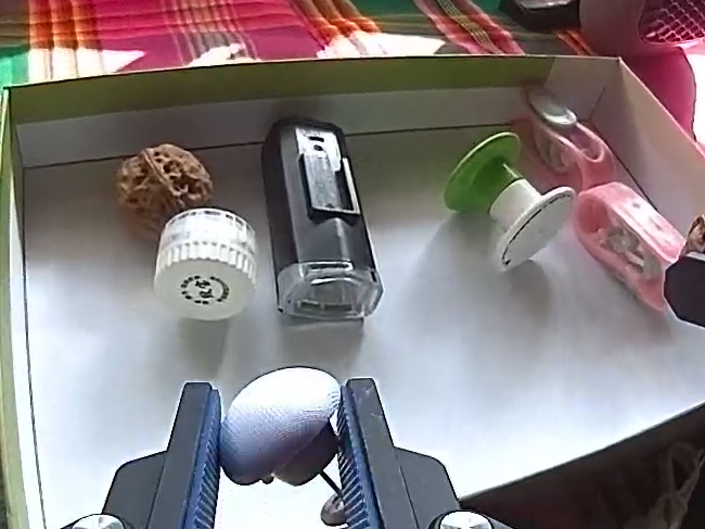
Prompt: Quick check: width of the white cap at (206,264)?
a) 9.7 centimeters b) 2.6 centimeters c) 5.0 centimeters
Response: b) 2.6 centimeters

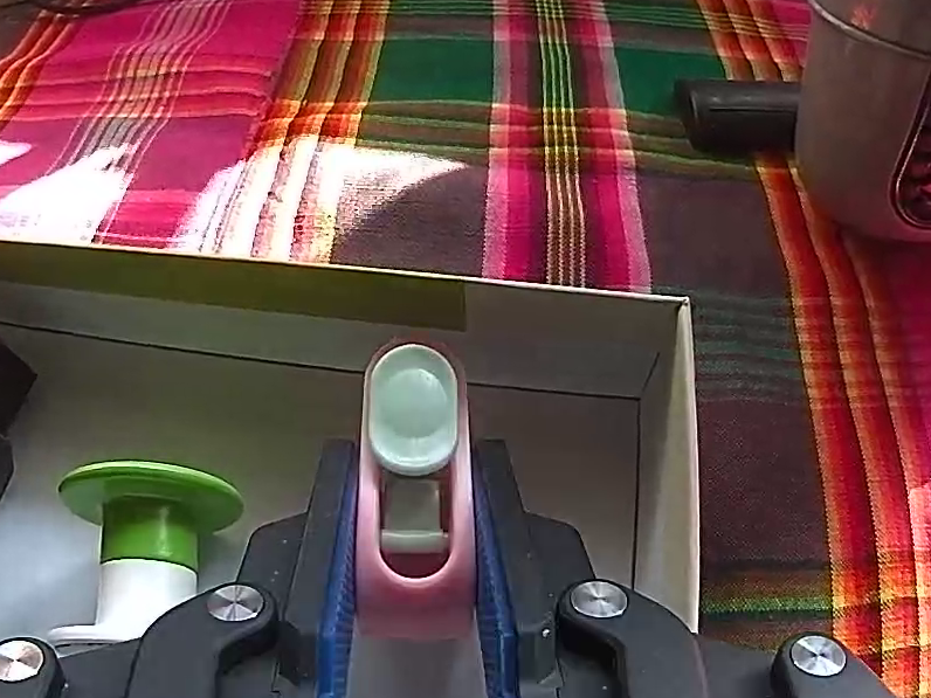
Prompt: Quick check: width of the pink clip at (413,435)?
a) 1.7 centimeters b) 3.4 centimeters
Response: a) 1.7 centimeters

